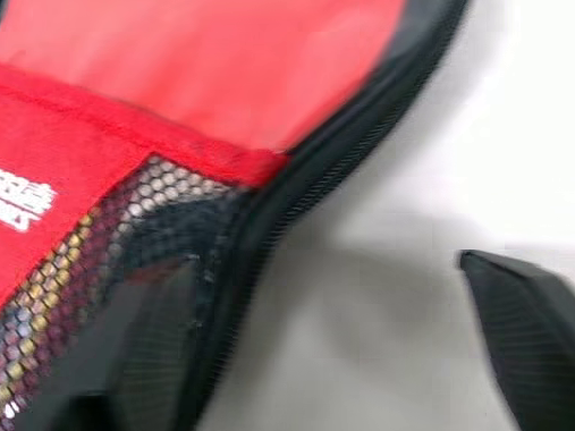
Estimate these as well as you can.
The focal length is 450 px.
Query: Depth estimate for the surface at (248, 178), please. Answer in a sentence.
Result: The picture puts the surface at (248, 178) at a depth of 118 mm.
Query: I'm wondering how far the surface at (65, 338) is from the surface at (248, 178). Answer in a sentence.
Result: The real-world distance between the surface at (248, 178) and the surface at (65, 338) is approximately 68 mm.
Query: The surface at (223, 76) is how far from the camera? Answer in a sentence.
Result: The range from the camera to the surface at (223, 76) is 136 mm.
Query: how far away is the surface at (212, 273) from the surface at (223, 76)
Answer in a sentence.
Result: Taking depth into account, the surface at (223, 76) and the surface at (212, 273) are 61 mm apart.
Query: Give me the depth of the surface at (212, 273). Answer in a sentence.
Result: The distance from the camera to the surface at (212, 273) comes out to 114 mm.
Query: The surface at (138, 83) vs the surface at (65, 338): is the first one farther from the camera? True or false?
Result: true
